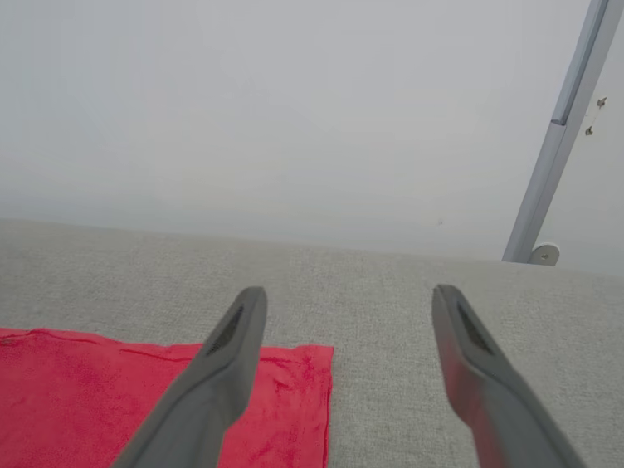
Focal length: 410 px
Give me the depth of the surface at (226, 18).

45.5cm.

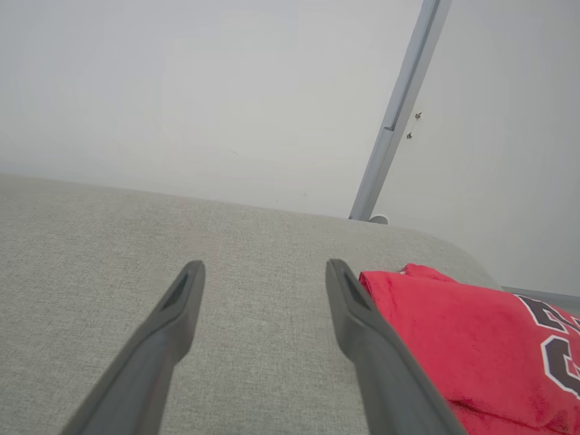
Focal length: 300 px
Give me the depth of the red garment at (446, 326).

23.9cm.

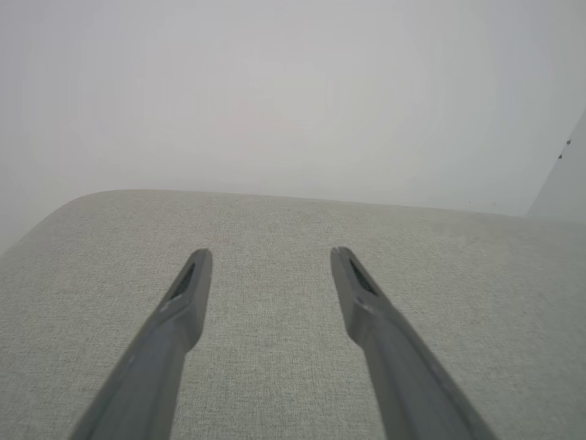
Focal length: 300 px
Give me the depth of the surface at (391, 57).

54.9cm.

